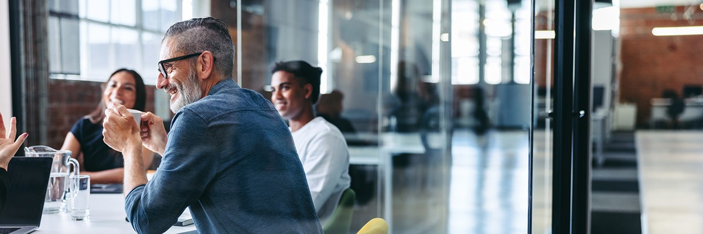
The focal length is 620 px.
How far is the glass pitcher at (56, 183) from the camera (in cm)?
212.1
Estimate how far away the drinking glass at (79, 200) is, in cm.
192.9
